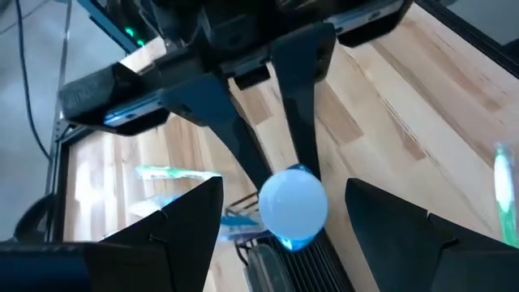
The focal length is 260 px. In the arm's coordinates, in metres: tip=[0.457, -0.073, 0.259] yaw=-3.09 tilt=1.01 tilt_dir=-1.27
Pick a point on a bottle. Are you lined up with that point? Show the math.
Bottle: pixel (293, 204)
Going straight down, the gripper lands at: (351, 278)
Offset right in the picture ≈ 0.008 m (measured in the arm's xy plane; from this camera angle, the point appears left of the landing spot)
Offset up in the picture ≈ -0.014 m (measured in the arm's xy plane; from this camera angle, the point appears above the landing spot)
Picture right, in the arm's axes = (cos(yaw), sin(yaw)) = (cos(-3.09), sin(-3.09)) = (-0.999, -0.052)
Picture up, in the arm's axes = (-sin(yaw), cos(yaw)) = (0.052, -0.999)
Move = offset right * picture right + offset up * picture up = 0.008 * (-0.999, -0.052) + (-0.014) * (0.052, -0.999) = (-0.009, 0.014) m
New position = tip + move = (0.457, -0.073) + (-0.009, 0.014) = (0.448, -0.059) m
Distance to move = sqrt((-0.009)^2 + 0.014^2) = 0.017 m
Lined up (within 0.02 m)? 0.017 < 0.02, so yes
